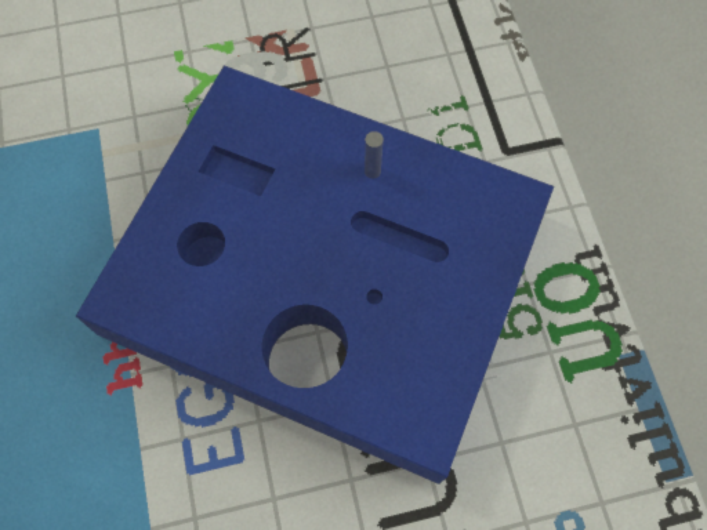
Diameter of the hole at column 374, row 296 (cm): 0.6cm
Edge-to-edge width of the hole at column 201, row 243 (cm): 1.7cm
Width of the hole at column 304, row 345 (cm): 2.9cm
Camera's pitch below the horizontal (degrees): 69 degrees
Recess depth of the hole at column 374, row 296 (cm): 0.4cm
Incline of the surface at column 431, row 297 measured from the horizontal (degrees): 0 degrees
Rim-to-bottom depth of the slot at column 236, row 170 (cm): 0.5cm
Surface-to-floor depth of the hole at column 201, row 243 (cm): 1.3cm
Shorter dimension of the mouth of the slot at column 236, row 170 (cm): 1.2cm
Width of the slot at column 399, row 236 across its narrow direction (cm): 0.9cm
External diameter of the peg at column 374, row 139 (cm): 0.6cm
